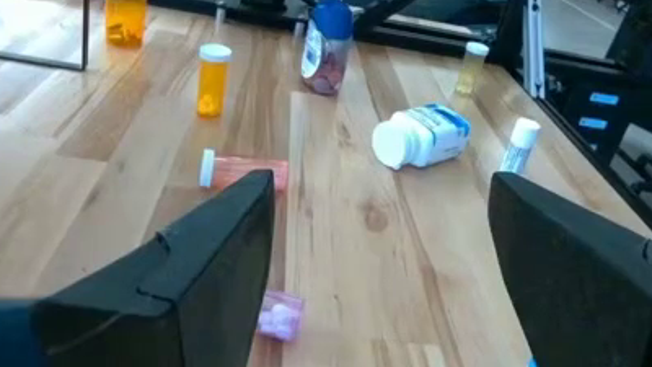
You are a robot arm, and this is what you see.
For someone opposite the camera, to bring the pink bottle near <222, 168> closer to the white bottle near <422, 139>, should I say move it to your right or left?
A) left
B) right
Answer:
A
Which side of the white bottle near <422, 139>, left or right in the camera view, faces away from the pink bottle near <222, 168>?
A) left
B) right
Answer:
B
